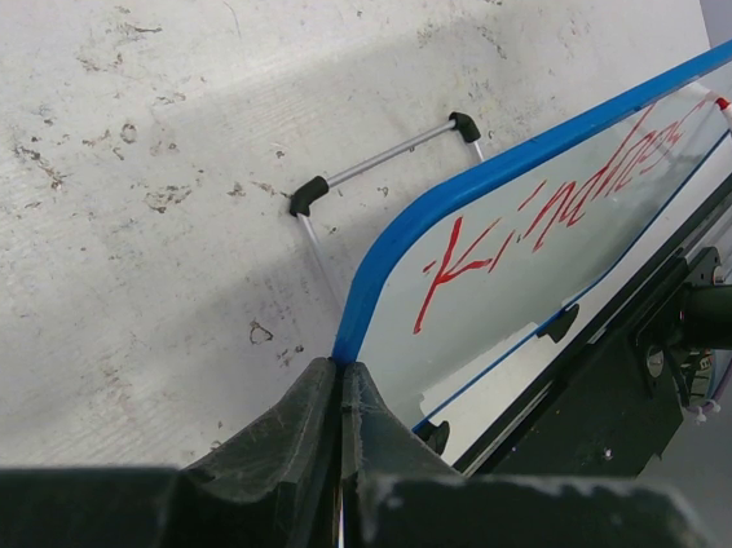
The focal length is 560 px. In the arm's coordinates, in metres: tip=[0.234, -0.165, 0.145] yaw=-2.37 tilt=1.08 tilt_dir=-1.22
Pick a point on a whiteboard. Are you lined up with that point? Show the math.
Whiteboard: at (510, 239)
Going straight down, the gripper lands at: (173, 355)
Offset right in the picture ≈ 0.048 m
Offset up in the picture ≈ 0.039 m
Picture right, in the arm's axes = (cos(yaw), sin(yaw)) = (cos(-2.37), sin(-2.37)) = (-0.717, -0.697)
Picture up, in the arm's axes = (-sin(yaw), cos(yaw)) = (0.697, -0.717)
Move = offset right × picture right + offset up × picture up = 0.048 × (-0.717, -0.697) + 0.039 × (0.697, -0.717) = (-0.007, -0.061) m
Goal = tip + move = (0.234, -0.165) + (-0.007, -0.061) = (0.227, -0.226) m
Distance to move = √((-0.007)² + (-0.061)²) = 0.061 m
Lined up (within 0.02 m)? 0.061 ≥ 0.02, so no
